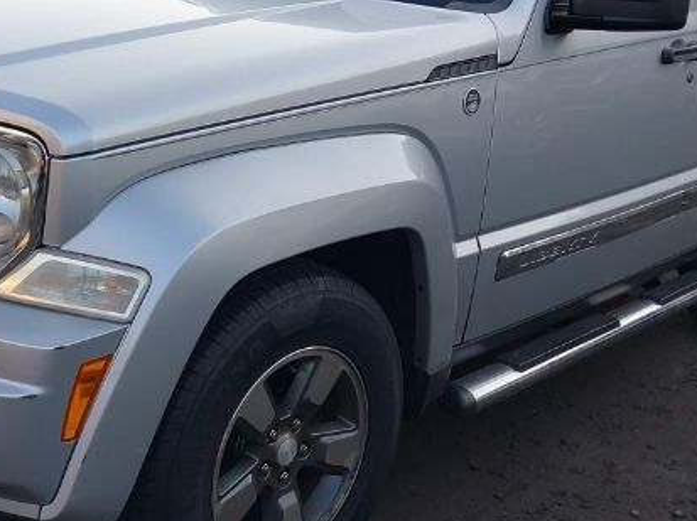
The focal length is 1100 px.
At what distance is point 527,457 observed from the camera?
12.7 feet

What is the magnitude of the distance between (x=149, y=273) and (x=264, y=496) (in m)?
0.85

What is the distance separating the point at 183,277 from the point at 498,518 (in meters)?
1.67

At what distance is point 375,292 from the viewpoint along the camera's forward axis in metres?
3.06

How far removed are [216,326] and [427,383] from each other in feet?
2.93

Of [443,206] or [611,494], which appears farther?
[611,494]

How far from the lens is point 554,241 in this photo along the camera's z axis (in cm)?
343

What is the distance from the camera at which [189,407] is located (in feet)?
7.71

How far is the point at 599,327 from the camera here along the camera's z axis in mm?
3771

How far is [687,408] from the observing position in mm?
4391

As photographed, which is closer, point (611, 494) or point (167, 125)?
point (167, 125)

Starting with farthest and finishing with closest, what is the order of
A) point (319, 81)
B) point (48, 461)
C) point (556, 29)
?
1. point (556, 29)
2. point (319, 81)
3. point (48, 461)

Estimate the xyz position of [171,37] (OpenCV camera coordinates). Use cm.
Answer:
(-42, -53, 259)

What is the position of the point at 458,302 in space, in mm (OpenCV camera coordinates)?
(297, 114, 3114)

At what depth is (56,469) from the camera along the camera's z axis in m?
2.15

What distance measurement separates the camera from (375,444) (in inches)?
117

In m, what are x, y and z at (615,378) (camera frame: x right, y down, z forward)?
(1.05, 0.46, 4.61)

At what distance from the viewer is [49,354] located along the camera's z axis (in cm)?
207

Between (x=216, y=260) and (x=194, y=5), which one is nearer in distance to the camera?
(x=216, y=260)

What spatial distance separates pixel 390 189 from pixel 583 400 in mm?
1978

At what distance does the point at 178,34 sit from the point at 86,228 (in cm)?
68

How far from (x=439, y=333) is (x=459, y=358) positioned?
23 cm

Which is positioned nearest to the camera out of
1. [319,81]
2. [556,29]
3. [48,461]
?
[48,461]
